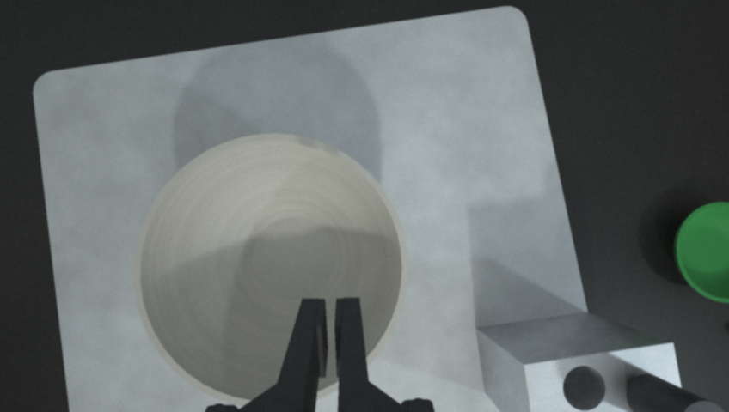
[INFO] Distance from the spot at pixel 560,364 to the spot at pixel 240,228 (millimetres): 229 mm
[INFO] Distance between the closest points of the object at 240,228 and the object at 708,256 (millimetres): 223 mm
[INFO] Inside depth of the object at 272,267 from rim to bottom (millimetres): 75 mm
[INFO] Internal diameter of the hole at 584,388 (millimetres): 25 mm
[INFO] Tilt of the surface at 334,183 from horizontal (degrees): 60 degrees
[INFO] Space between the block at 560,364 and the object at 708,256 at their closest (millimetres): 73 mm
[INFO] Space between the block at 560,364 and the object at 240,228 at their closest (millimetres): 76 mm
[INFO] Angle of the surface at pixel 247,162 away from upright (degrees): 18 degrees
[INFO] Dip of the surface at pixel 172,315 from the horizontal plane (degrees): 79 degrees
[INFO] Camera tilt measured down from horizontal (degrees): 85 degrees
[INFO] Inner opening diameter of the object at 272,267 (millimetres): 149 mm
